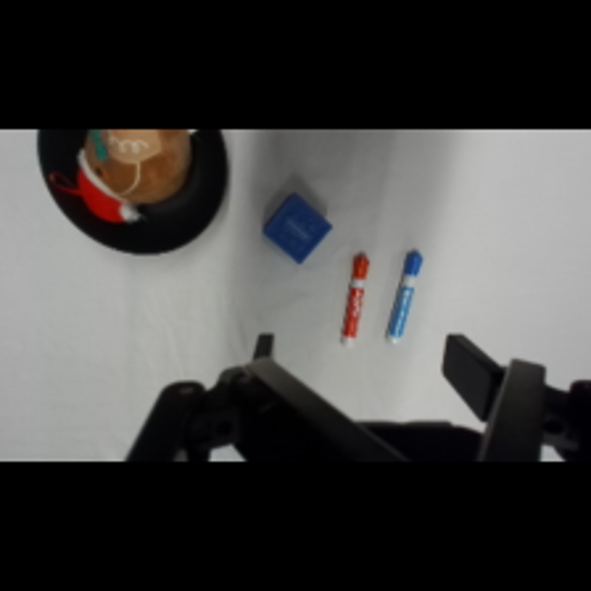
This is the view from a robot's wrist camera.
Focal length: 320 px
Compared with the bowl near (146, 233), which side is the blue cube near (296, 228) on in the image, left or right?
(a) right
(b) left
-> a
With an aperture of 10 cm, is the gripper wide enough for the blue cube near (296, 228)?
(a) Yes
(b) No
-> a
